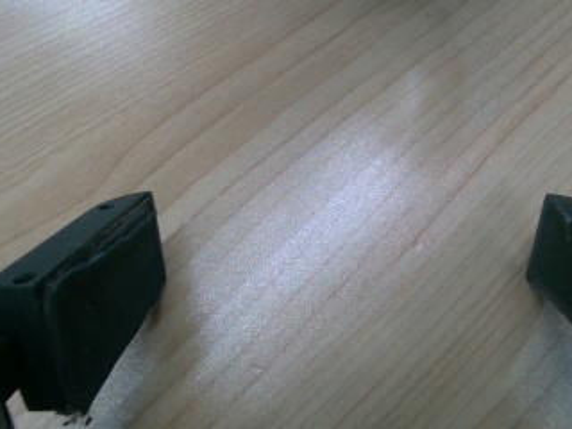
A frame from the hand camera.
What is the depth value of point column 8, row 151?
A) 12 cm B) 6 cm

A

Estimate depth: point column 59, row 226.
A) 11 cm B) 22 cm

A

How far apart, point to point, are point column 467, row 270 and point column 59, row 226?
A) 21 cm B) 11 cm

B

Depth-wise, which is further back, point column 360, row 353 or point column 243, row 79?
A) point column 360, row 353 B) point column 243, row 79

B

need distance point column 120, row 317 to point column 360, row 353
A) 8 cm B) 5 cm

B

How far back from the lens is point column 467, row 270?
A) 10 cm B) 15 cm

A

